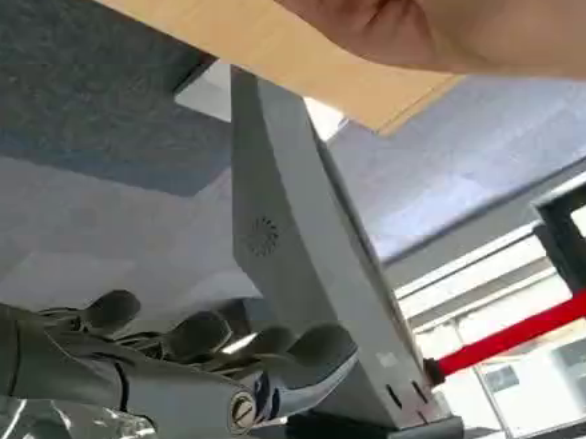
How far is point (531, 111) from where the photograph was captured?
240.7 centimetres

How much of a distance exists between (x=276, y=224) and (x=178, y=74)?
1.719 feet

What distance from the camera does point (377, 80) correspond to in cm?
51.4

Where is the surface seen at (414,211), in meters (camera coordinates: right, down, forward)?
(0.589, -0.042, 3.008)

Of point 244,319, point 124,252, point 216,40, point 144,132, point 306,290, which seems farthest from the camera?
point 244,319

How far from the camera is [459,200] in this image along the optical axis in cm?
306.9

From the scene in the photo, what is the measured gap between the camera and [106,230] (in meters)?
2.127

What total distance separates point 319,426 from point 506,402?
102.14 inches

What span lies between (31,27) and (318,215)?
78.3 centimetres

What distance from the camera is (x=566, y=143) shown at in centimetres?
280.9

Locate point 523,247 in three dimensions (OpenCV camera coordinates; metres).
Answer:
(1.333, 0.160, 3.651)

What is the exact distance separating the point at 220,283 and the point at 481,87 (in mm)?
1572

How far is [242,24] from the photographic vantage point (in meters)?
0.394

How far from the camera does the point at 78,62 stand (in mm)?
1349

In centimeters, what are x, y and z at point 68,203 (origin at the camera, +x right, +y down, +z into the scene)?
(-76.3, -5.3, 188.0)

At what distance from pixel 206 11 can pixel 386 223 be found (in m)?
2.722

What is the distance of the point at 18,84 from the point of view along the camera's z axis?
1.343m

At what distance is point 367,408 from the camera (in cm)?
110.2

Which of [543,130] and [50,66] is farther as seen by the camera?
[543,130]

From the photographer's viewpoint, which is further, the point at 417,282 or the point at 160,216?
the point at 417,282

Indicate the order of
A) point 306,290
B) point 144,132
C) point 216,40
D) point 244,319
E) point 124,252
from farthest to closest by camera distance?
point 244,319 → point 124,252 → point 144,132 → point 306,290 → point 216,40

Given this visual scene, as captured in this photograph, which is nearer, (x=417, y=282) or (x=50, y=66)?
(x=50, y=66)

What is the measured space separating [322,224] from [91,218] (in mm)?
1027
